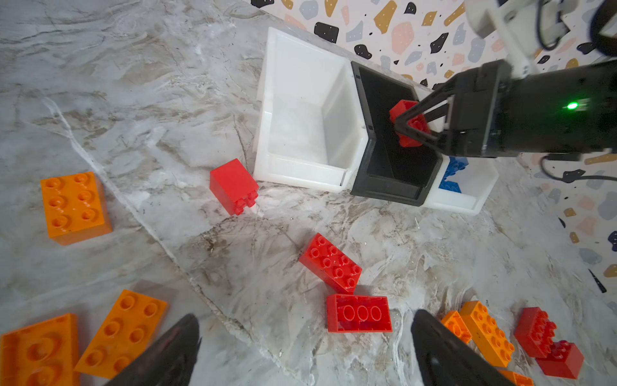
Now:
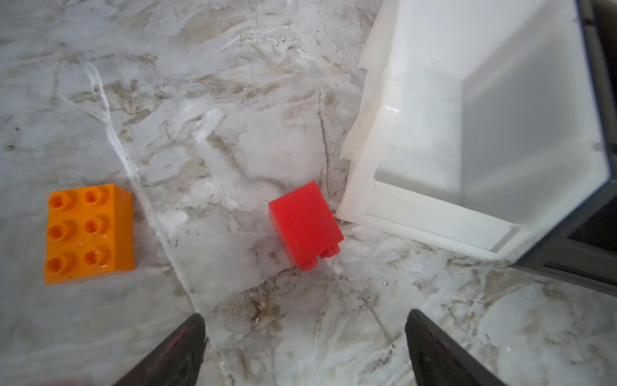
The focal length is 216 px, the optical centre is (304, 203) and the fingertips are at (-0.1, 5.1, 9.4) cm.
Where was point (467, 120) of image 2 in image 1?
[325, 128]
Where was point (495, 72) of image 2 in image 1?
[332, 101]
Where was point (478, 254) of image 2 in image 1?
[334, 189]
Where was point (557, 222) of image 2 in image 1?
[359, 164]
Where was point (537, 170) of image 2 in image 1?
[348, 142]
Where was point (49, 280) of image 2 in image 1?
[53, 234]
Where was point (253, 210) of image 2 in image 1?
[198, 186]
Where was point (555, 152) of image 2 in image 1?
[352, 133]
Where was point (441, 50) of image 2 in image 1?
[303, 90]
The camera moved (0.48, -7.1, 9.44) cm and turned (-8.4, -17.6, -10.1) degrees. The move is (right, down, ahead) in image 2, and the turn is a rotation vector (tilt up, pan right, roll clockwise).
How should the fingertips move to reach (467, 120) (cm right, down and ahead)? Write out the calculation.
Match in image 1: (325, 128)
Lens distortion: small
Without the rotation = (325, 128) rotated by (8.4, 17.6, 10.1) degrees = (419, 93)
Disparity in x = 419 − 467 = -48 px
Pixels from centre = 419 − 304 = 115 px
Depth = (focal length × move right − pixels from centre × move ahead) / disparity = (216 × 0.48 − 115 × 9.44) / (-48) = (103.68 − 1085.6) / (-48) = -981.92 / (-48) = 20.5 cm
Right of the camera ≈ 15.5 cm
Down from the camera ≈ -7.4 cm
Offset = (right, down, depth) − fingertips = (15.5, -7.4, 20.5) − (-0.1, 5.1, 9.4) = (15.6, -12.5, 11.1) cm
Between the fingers? no
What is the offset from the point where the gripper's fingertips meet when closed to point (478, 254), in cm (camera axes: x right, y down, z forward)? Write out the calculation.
Match in image 1: (334, 189)
Lens distortion: small
Without the rotation = (334, 189) rotated by (8.4, 17.6, 10.1) degrees = (414, 166)
Disparity in y = 166 − 254 = -88 px
Pixels from centre = 166 − 203 = -37 px
Depth = (focal length × move down − pixels from centre × move ahead) / disparity = (216 × (-7.1) − (-37) × 9.44) / (-88) = (-1533.6 − (-349.28)) / (-88) = -1184.32 / (-88) = 13.5 cm
Right of the camera ≈ 10.9 cm
Down from the camera ≈ 2.9 cm
Offset = (right, down, depth) − fingertips = (10.9, 2.9, 13.5) − (-0.1, 5.1, 9.4) = (11.0, -2.2, 4.1) cm
Between the fingers? no
